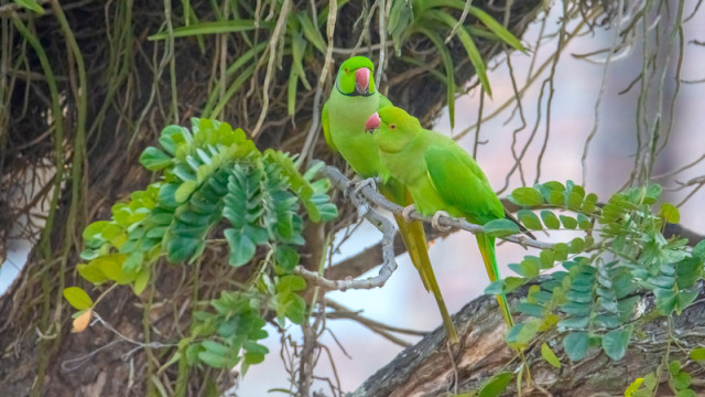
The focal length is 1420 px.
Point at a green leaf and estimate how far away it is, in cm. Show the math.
Position in the image: (212, 29)
Opposite edges: (147, 38), (271, 23)
Size in pixels = √((271 − 147)² + (38 − 23)²) = 125 px
Real size ≈ 17.1 cm
Depth = focal length × real size ÷ size in pixels = 1420 × 17.1 ÷ 125 = 194.3 cm
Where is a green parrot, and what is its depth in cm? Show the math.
Position in the image: (368, 160)
Opposite edges: (339, 70), (454, 343)
Size in pixels = √((454 − 339)² + (343 − 70)²) = 296 px
Real size ≈ 39.0 cm
Depth = focal length × real size ÷ size in pixels = 1420 × 39.0 ÷ 296 = 187.1 cm
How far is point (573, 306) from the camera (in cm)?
138.4
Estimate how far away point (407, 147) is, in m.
1.745
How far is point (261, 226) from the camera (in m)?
1.332
